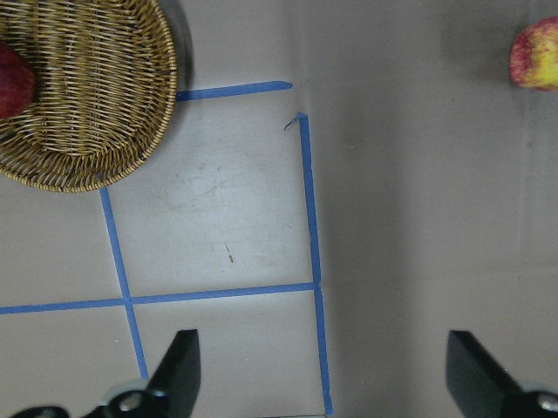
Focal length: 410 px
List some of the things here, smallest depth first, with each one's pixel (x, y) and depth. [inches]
- red apple: [17, 81], 15.6 in
- wicker basket: [105, 70], 17.0 in

